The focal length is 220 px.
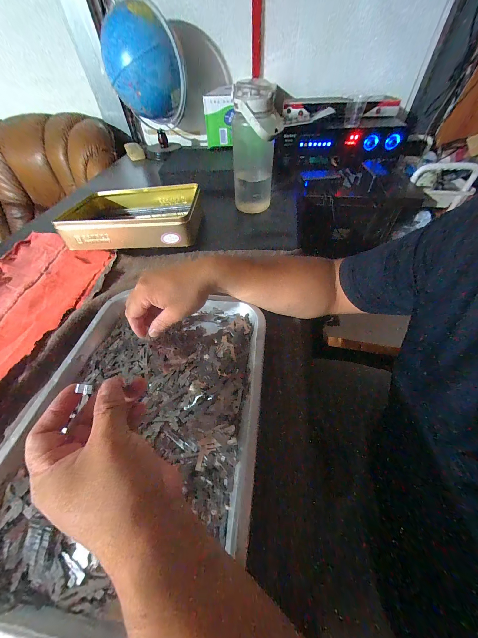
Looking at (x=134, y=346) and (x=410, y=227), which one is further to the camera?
(x=410, y=227)

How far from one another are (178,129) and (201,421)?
136.0 centimetres

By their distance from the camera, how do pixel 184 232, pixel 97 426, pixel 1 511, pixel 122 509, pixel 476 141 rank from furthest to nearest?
1. pixel 476 141
2. pixel 184 232
3. pixel 1 511
4. pixel 97 426
5. pixel 122 509

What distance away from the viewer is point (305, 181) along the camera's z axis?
71.7cm

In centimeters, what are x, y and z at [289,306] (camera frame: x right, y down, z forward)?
(7.7, -1.9, 33.7)

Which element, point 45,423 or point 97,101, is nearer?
point 45,423

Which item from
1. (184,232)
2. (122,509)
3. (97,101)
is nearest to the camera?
(122,509)

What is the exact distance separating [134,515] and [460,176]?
1.209 m

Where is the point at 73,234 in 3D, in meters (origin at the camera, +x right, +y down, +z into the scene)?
(-0.355, -0.181, 0.472)

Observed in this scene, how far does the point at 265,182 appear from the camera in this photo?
1.838 feet

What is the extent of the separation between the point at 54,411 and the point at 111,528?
103 mm

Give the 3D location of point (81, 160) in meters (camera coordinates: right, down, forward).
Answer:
(-0.691, -0.697, 0.969)

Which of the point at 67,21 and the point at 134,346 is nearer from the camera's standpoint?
the point at 134,346

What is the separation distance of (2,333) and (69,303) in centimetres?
10.6

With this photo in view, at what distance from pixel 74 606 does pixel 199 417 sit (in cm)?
17.1

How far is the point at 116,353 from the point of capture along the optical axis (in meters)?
0.328

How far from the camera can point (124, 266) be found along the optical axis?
0.475 metres

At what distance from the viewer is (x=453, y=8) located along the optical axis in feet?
2.473

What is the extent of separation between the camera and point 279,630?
15.4 cm

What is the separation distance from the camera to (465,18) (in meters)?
0.733

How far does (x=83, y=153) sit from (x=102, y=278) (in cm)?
90.5

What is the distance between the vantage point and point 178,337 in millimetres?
351

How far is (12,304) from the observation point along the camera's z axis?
1.372ft
